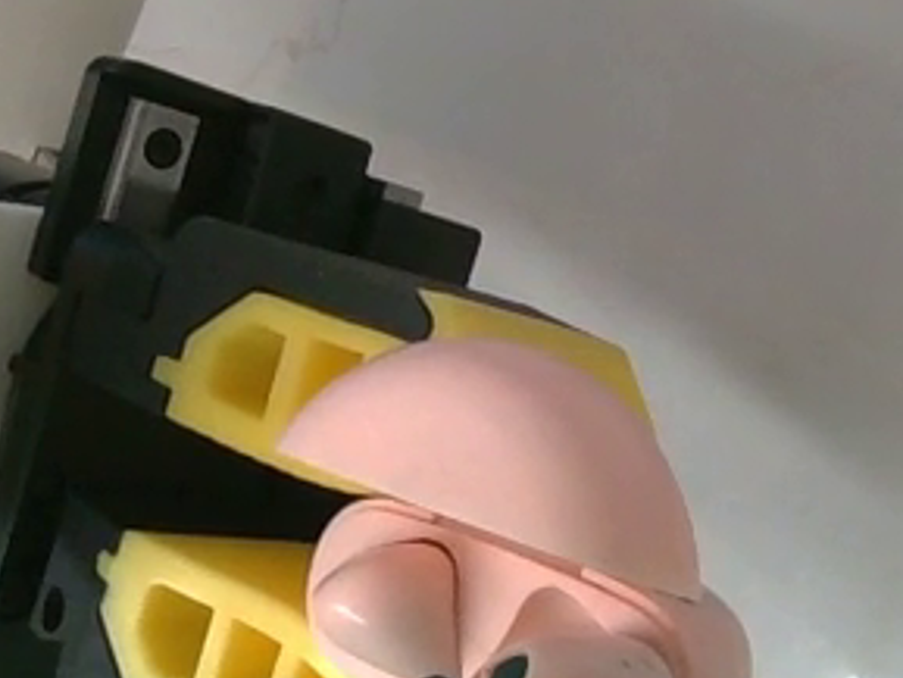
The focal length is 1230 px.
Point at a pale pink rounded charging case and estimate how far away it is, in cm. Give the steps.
Pixel: (513, 595)
Opposite edges: (331, 659), (682, 503)
Size in pixels = sqrt((682 - 331)**2 + (659 - 503)**2) = 384 px
Actual size ~ 3.6 cm
Distance = focal length * actual size / size in pixels = 1230 * 3.6 / 384 = 11.5 cm
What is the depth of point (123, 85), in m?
0.182
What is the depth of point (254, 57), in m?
0.508
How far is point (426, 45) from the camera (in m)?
0.409
